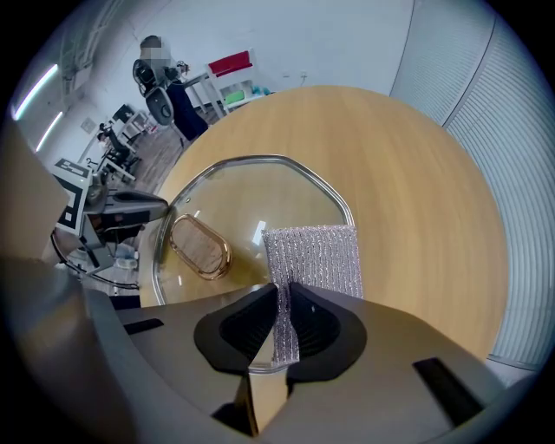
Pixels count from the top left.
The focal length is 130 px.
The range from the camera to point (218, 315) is 5.6 cm.
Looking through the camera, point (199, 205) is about 19.1 cm away.
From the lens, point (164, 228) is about 18.3 cm away.
